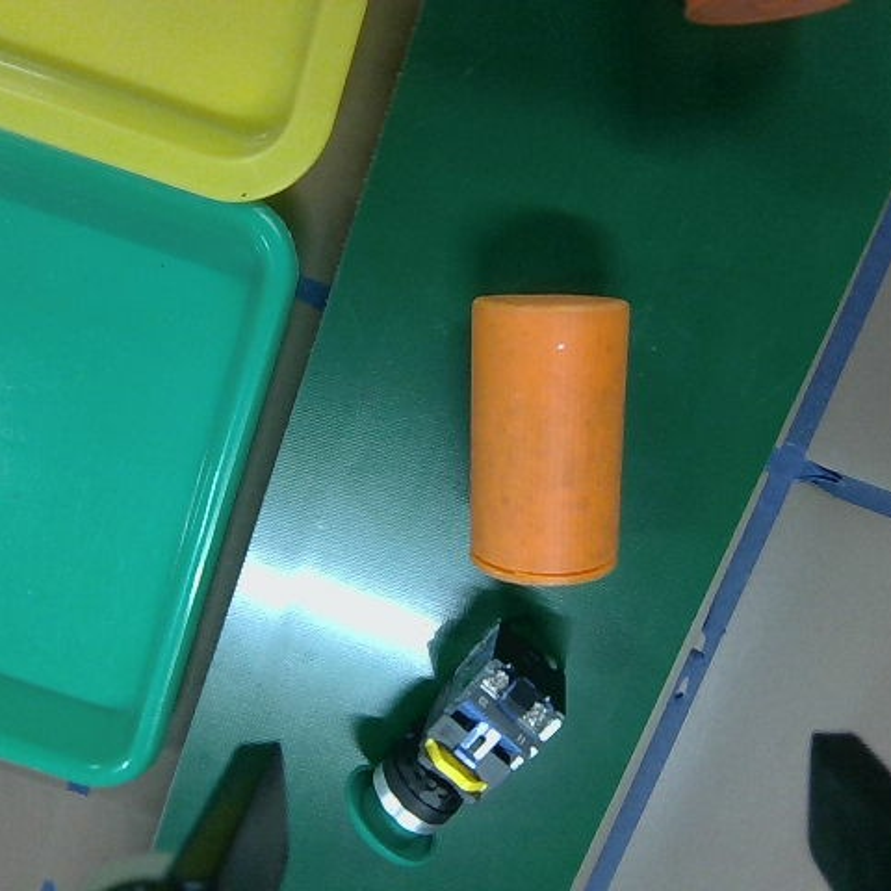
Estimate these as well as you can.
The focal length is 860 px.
### How far in the gripper's pointing direction does the orange cylinder @ (550, 351) lie beyond the fingertips (cm)?
7.5 centimetres

### Where does the orange cylinder @ (550, 351) sit laterally compared with the fingertips (cm)?
right 0.7 centimetres

### Check the wrist cam and decide if the hand goes up or down to aim at the orange cylinder @ (550, 351).
up

